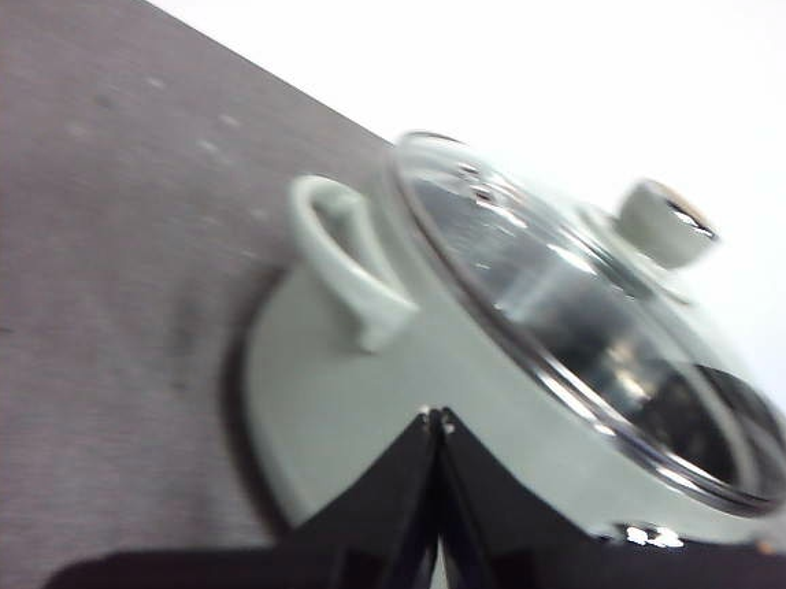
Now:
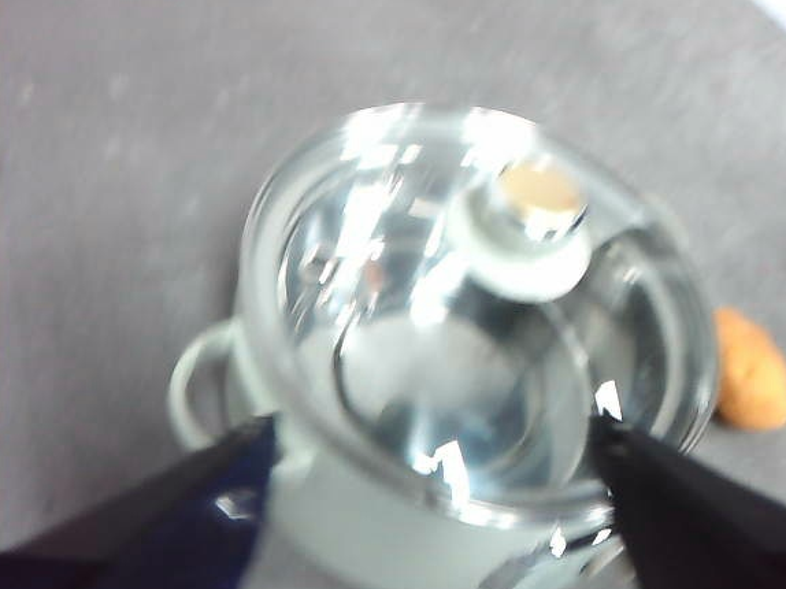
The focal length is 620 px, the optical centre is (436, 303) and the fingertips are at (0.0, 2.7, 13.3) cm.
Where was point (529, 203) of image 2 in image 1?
[680, 202]
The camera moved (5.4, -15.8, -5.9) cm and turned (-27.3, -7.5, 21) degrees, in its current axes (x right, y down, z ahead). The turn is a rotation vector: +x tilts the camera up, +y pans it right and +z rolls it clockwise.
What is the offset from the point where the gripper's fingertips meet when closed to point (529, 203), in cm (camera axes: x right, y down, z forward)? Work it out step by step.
Match in image 1: (680, 202)
Lens distortion: small
With the camera's turn undone = (680, 202) rotated by (27.3, 7.5, -21) degrees = (726, -314)
Disparity in y = -314 - 203 = -517 px
Pixels from centre = -314 - 303 = -617 px
Depth = (focal length · move down - pixels from centre · move ahead) / disparity = (620 · (-15.8) - (-617) · (-5.9)) / (-517) = (-9796 - 3640.3) / (-517) = -13436.3 / (-517) = 26.0 cm
Right of the camera = (x - centre x) · depth / focal length = (529 - 436) · 26.0 / 620 = 3.9 cm
Down from the camera = (y - centre y) · depth / focal length = (203 - 303) · 26.0 / 620 = -4.2 cm
Offset = (right, down, depth) - fingertips = (3.9, -4.2, 26.0) - (0.0, 2.7, 13.3) = (3.9, -6.9, 12.7) cm
Between the fingers? no
